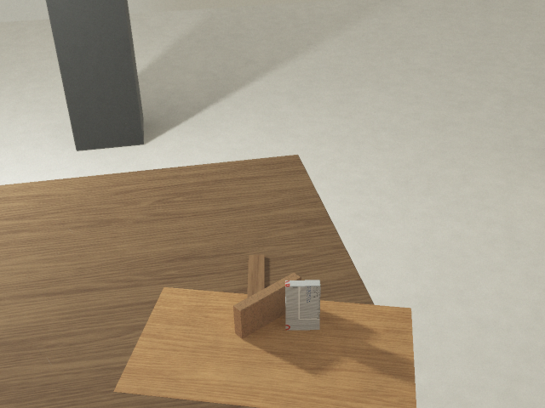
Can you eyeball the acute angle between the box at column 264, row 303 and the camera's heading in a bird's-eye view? 50 deg.
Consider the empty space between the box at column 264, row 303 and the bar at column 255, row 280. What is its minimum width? 15 millimetres.
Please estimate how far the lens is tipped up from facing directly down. 59 deg.
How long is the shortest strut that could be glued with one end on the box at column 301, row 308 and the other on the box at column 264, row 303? 16 millimetres.
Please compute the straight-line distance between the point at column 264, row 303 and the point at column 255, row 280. 109 millimetres.
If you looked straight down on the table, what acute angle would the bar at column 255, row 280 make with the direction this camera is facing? 0 deg.
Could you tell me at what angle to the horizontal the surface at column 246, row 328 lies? 90 deg.
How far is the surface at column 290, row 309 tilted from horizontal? 90 deg.
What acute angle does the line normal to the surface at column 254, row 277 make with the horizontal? 90 deg.
